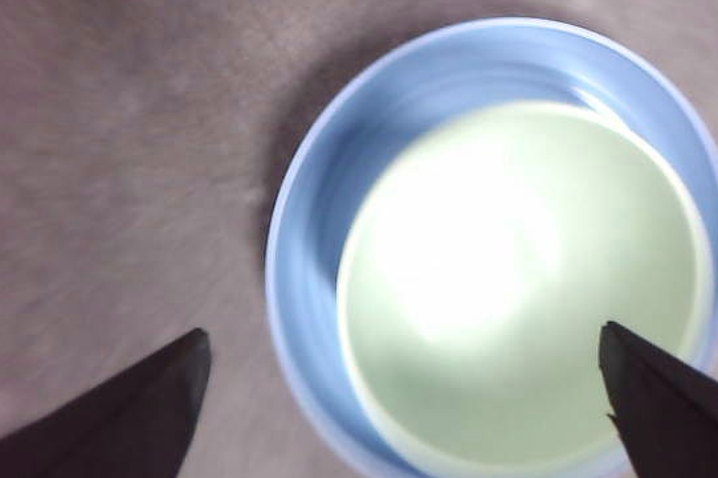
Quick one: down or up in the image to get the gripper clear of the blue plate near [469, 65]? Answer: Down
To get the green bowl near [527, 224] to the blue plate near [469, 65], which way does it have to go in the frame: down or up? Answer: Up
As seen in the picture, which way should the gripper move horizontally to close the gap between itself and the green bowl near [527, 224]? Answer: Right
